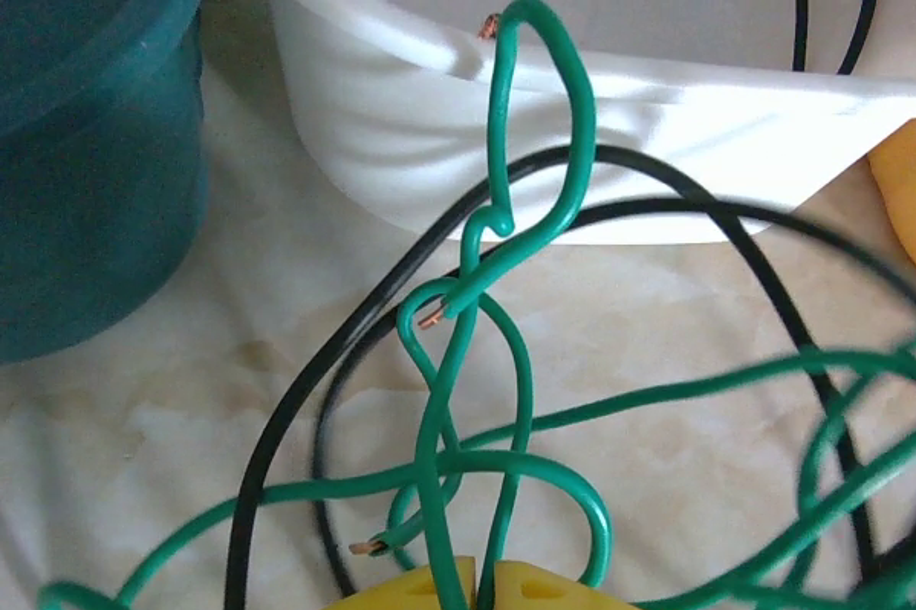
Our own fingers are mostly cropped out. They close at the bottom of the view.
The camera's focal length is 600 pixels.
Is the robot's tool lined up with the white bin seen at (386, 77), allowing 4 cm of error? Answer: No.
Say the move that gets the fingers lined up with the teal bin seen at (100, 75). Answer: Go 4.6 cm left and 7.3 cm up.
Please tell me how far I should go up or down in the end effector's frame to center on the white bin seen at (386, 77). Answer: You'd move 7.2 cm up.
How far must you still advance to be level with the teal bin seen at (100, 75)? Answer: The teal bin seen at (100, 75): 0.9 cm.
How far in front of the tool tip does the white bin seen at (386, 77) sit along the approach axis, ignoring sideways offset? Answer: Something like 3.7 cm.
